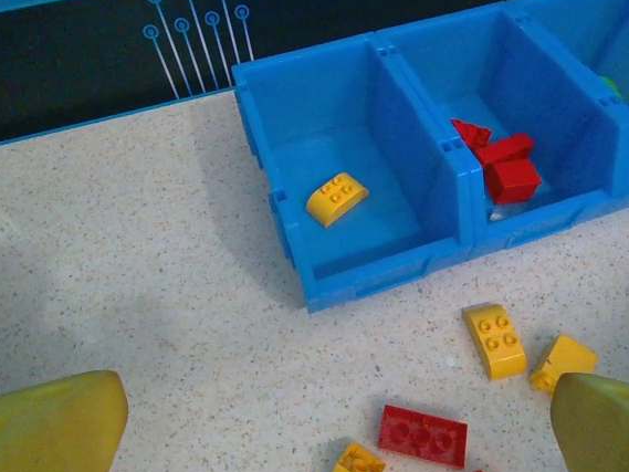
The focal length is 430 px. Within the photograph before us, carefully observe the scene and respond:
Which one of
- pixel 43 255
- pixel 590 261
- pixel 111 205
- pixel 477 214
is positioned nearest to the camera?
pixel 477 214

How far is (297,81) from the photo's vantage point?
0.447 meters

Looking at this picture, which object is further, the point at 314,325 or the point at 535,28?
the point at 535,28

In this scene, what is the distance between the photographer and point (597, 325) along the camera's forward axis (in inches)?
14.72

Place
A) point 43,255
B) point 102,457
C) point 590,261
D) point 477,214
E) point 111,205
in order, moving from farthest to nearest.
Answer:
point 111,205
point 43,255
point 590,261
point 477,214
point 102,457

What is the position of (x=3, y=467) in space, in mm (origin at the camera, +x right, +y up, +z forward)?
(-45, -33, 63)

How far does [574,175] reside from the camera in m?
0.414

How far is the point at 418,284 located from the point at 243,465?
217 millimetres

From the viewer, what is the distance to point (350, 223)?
44.8cm

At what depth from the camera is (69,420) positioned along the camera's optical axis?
0.253ft

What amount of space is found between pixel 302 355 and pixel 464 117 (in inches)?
13.51

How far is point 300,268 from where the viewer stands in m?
0.337

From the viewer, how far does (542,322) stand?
380 mm

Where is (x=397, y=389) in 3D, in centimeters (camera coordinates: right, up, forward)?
(7.0, -12.9, 35.9)

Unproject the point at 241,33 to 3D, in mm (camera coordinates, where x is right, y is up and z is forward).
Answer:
(-92, 257, 548)

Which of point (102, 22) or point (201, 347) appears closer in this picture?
point (201, 347)

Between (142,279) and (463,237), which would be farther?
(142,279)

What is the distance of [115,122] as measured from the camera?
22.06 inches

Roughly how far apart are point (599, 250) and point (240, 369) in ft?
1.196

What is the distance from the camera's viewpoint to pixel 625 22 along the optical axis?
47.3 cm

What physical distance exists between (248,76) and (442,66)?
22.3 cm

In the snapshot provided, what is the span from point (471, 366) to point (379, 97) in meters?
0.279

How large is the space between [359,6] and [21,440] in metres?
0.606
